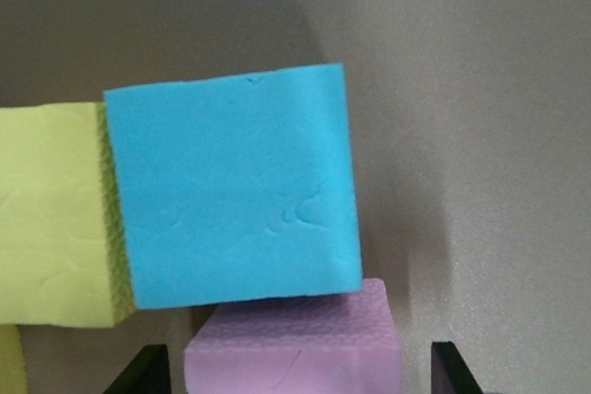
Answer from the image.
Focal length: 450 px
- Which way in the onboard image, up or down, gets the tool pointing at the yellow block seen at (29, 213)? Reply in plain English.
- Go up to aim at the yellow block seen at (29, 213).
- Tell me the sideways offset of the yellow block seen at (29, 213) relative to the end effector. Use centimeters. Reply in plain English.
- Should be 6.6 cm to the left.
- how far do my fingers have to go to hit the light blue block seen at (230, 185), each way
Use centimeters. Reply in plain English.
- Roughly 1.4 cm to the left, 6.6 cm up and 4.8 cm back.
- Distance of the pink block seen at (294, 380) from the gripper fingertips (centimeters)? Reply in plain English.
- The fingertips are 4.8 cm from the pink block seen at (294, 380).
